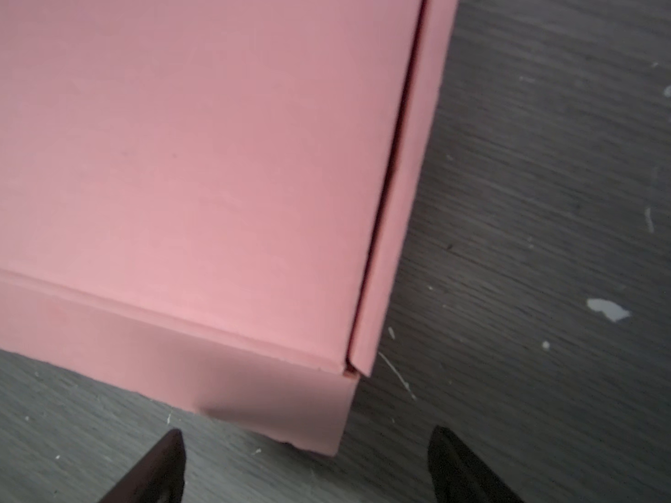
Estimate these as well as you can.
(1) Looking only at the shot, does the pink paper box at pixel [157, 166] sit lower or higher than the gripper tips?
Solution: higher
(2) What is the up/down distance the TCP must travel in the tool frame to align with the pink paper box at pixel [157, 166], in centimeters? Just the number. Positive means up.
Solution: 7.4
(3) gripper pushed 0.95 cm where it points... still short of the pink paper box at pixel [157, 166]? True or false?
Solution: true
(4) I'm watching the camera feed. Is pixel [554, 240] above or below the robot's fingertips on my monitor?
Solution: above
